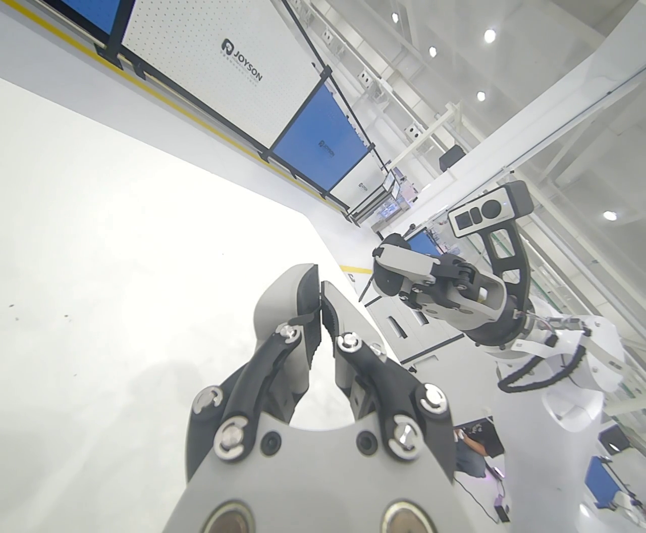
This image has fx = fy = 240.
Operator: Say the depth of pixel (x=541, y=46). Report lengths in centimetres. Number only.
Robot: 232
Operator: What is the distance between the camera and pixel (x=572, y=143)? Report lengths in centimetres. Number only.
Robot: 275
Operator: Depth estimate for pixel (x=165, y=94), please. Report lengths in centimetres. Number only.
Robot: 170
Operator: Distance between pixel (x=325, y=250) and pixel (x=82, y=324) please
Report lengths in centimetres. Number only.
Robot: 57
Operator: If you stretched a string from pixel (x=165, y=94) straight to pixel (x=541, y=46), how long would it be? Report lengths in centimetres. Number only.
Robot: 384
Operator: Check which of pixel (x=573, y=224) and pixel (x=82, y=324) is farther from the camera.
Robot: pixel (x=573, y=224)
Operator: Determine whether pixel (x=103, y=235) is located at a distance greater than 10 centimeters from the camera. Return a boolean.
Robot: true
